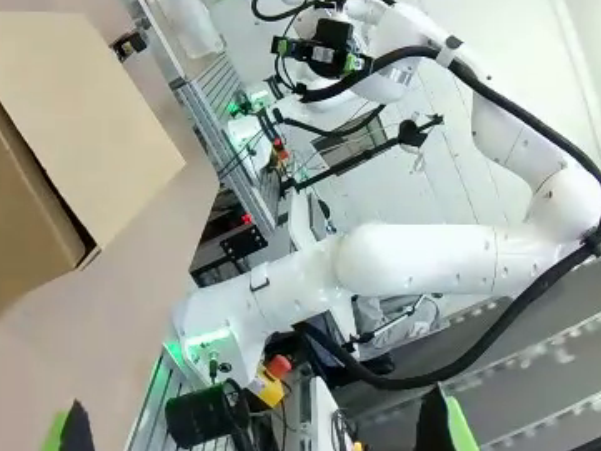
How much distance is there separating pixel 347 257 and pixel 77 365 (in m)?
0.516

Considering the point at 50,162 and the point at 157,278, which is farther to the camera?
the point at 157,278

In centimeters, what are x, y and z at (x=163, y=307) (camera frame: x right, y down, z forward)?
(-14.8, 8.9, 64.3)

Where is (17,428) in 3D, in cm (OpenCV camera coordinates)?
(-18.3, 13.5, 35.0)

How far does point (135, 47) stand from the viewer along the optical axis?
80.6cm

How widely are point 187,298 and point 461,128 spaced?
2.836m

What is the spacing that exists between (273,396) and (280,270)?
272 millimetres

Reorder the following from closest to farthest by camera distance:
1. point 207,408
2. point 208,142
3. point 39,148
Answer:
point 39,148
point 207,408
point 208,142

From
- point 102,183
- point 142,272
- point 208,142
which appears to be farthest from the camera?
point 208,142

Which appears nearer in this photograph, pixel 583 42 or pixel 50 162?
pixel 50 162

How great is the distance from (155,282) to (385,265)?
358 millimetres

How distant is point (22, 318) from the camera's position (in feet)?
1.330

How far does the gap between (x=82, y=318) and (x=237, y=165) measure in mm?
1446

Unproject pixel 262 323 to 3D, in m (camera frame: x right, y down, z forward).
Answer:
(-0.059, 0.156, 0.949)

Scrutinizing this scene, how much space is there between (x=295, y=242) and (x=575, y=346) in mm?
2119

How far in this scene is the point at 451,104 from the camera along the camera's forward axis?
11.159 feet

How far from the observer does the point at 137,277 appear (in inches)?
24.23

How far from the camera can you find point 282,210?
224.1 centimetres

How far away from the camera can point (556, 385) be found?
3.079 m

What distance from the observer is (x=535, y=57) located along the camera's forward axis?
324.2 cm

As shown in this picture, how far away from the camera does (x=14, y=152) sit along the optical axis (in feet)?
1.074

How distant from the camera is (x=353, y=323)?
230.8 cm

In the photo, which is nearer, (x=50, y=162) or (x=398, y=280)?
(x=50, y=162)
